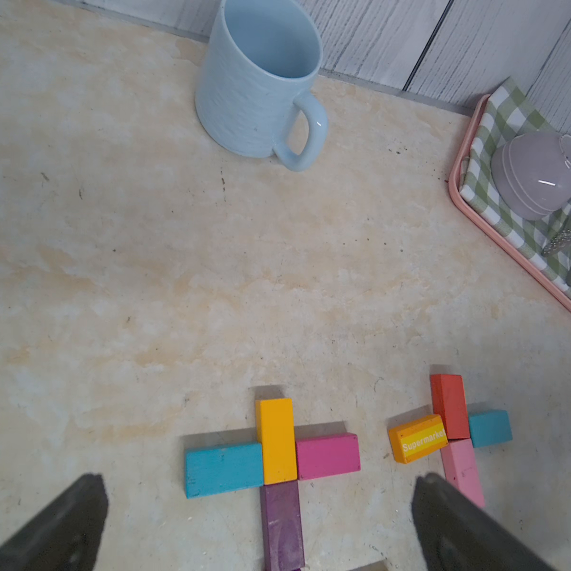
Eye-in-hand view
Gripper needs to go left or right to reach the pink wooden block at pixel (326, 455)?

right

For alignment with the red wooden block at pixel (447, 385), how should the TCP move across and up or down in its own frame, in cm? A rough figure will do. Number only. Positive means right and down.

20, 13

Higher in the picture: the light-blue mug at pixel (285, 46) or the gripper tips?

the light-blue mug at pixel (285, 46)

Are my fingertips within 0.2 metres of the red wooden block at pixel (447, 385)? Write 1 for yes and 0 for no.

0

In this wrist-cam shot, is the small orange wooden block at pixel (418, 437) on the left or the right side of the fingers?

right

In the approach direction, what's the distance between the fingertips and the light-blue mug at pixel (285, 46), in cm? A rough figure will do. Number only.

30

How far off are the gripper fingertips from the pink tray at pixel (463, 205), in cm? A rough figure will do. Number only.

44

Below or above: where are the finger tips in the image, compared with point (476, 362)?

below

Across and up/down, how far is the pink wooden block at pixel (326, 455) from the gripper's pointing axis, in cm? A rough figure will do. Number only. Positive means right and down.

7, 14

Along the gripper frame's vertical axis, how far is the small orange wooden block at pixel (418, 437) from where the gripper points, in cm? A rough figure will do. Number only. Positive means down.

16

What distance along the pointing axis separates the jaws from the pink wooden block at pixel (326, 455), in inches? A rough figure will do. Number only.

5

